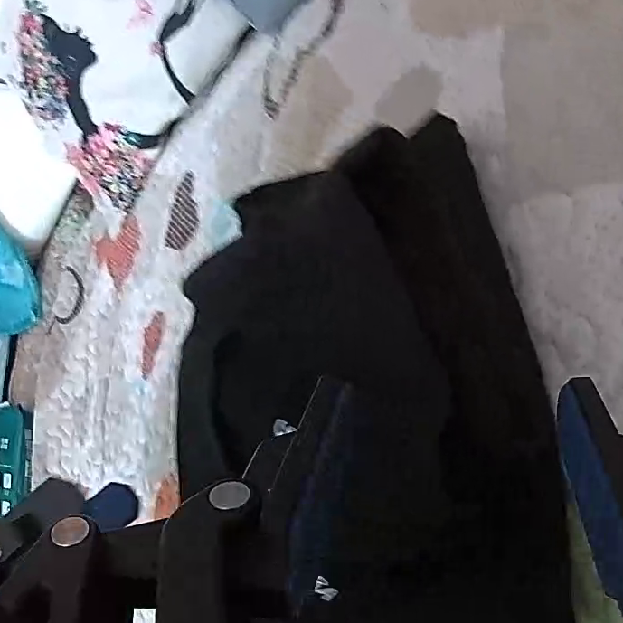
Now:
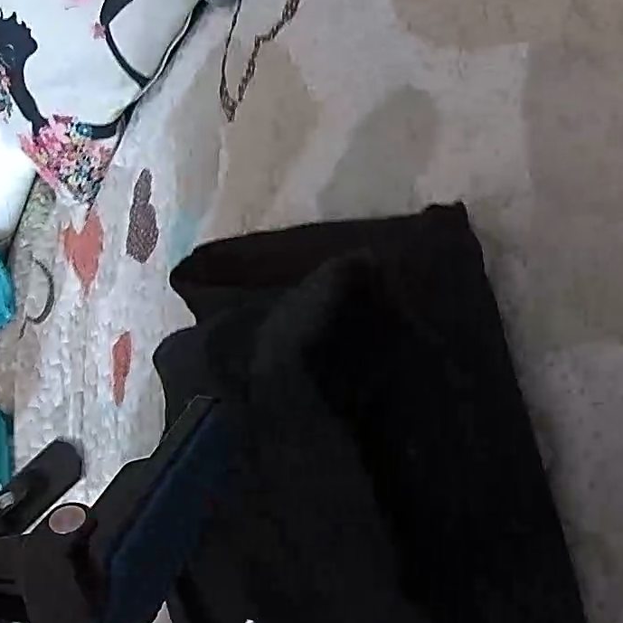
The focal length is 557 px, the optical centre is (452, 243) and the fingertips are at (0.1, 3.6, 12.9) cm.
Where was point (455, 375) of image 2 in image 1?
[446, 221]
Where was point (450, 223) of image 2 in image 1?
[445, 124]
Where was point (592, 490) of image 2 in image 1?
[547, 298]
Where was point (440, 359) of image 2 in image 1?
[438, 213]
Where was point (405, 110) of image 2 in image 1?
[417, 82]
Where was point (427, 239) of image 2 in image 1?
[429, 129]
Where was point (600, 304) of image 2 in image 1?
[548, 171]
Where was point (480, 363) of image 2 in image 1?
[465, 214]
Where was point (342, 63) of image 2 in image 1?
[369, 59]
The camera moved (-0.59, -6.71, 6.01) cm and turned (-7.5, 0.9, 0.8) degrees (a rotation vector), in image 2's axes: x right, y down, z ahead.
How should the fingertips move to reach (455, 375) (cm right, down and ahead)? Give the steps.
Same point in image 1: (446, 221)
Lens distortion: small
Corrected for the turn = (446, 221) rotated by (7.5, -0.9, -0.8) degrees = (436, 147)
Parallax in y = 147 − 375 = -228 px
Pixels from centre = 147 − 243 = -96 px
Depth = (focal length × move down − pixels from centre × move ahead) / parallax = (557 × (-6.71) − (-96) × 6.01) / (-228) = (-3737.47 − (-576.96)) / (-228) = -3160.51 / (-228) = 13.9 cm
Right of the camera = (x − centre x) × depth / focal length = (455 − 452) × 13.9 / 557 = 0.1 cm
Down from the camera = (y − centre y) × depth / focal length = (375 − 243) × 13.9 / 557 = 3.3 cm
From the fingertips = (right, down, depth) − fingertips = (0.1, 3.3, 13.9) − (0.1, 3.6, 12.9) = (0.0, -0.3, 1.0) cm
Would closing now pinch that exact spot? maybe
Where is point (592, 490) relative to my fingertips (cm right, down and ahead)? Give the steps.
Same point in image 1: (547, 298)
Lens distortion: too large to triangulate
Depth by eye ≈ 12.4 cm
Right of the camera ≈ 3.4 cm
Down from the camera ≈ 6.1 cm
From the fingertips = (right, down, depth) − fingertips = (3.4, 6.1, 12.4) − (0.1, 3.6, 12.9) = (3.3, 2.5, -0.5) cm
Would closing now pinch that exact spot? no
